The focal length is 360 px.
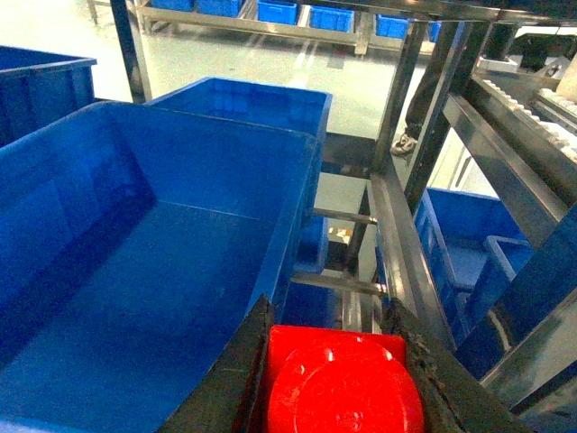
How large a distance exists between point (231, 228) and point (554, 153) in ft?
1.520

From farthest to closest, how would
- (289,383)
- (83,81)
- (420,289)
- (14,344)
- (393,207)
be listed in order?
(83,81) > (393,207) > (420,289) > (14,344) > (289,383)

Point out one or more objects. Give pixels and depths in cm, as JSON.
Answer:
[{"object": "big blue crate", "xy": [136, 271], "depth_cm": 48.5}, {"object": "red block", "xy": [343, 383], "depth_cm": 6.8}, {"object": "shelf", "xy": [401, 244], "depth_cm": 65.1}]

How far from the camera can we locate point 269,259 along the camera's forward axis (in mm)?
299

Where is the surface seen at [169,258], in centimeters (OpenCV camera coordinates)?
(-17.5, 4.6, 51.4)

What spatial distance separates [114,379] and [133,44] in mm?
785

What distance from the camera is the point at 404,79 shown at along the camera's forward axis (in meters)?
0.838

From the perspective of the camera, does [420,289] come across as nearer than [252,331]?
No

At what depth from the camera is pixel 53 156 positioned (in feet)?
1.460

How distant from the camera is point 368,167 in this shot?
0.960 m

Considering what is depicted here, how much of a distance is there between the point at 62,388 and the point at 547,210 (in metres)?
0.539

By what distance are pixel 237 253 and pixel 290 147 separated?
0.570 ft

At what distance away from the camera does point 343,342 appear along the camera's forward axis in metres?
0.077

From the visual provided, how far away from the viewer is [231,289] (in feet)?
1.576

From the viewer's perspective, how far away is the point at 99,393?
350mm

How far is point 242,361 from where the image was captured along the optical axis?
70 mm

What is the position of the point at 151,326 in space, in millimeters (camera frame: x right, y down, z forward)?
(-165, 116, 421)

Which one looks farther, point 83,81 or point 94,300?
point 83,81
